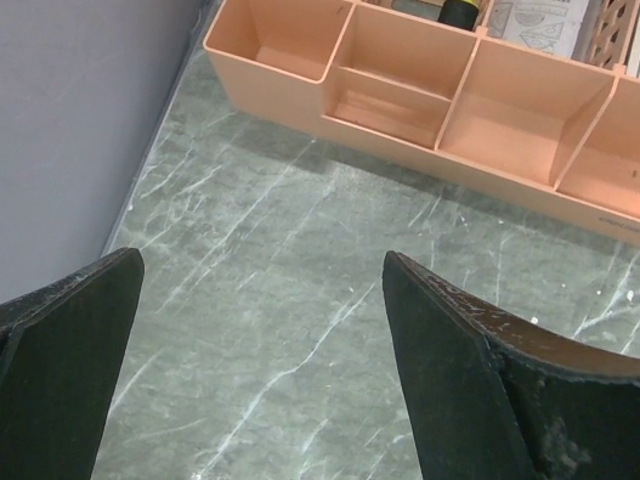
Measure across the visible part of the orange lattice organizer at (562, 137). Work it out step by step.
Real span ~ 25.4 cm
Edge pixels: (220, 78), (634, 78)
Span in the image = 634 - 220 = 414 px
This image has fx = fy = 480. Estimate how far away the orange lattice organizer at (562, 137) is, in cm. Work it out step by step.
Distance = focal length * real span / span in the image = 480 * 25.4 / 414 = 29.4 cm
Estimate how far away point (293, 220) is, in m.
0.36
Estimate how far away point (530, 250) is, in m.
0.34
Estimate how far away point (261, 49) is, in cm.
39.3
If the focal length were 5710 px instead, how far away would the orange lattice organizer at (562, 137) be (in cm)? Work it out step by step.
Distance = focal length * real span / span in the image = 5710 * 25.4 / 414 = 350.3 cm
